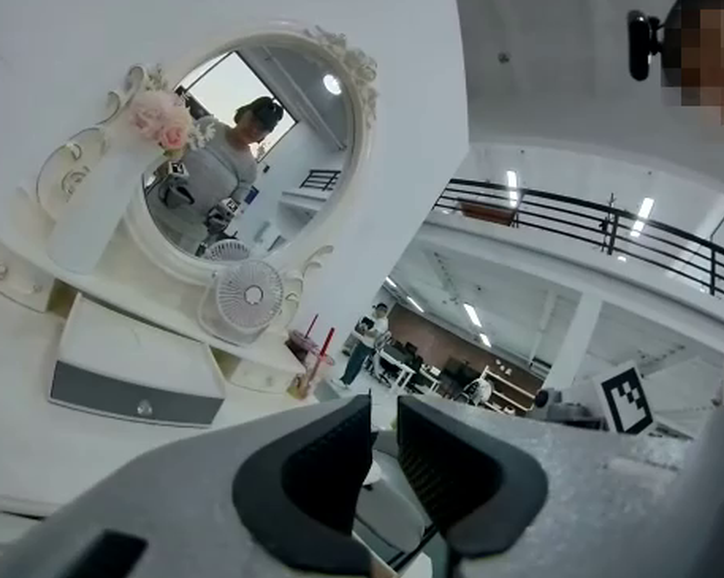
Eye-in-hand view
1. how far is it the point at (541, 236) to the point at (482, 320)
In meters, please. Round it.
Approx. 2.7 meters
2. what is distance between the point at (523, 206) and the point at (311, 121)
In meters, please. Round it.
Approx. 3.6 meters
3. distance from camera to the point at (545, 83) in meters? Round it.
Approx. 2.5 meters
4. Quick one: depth of the point at (471, 314) in meters? Round it.
Approx. 4.7 meters
5. Of the point at (541, 236) and the point at (482, 320), which lies nearer to the camera?
The point at (541, 236)
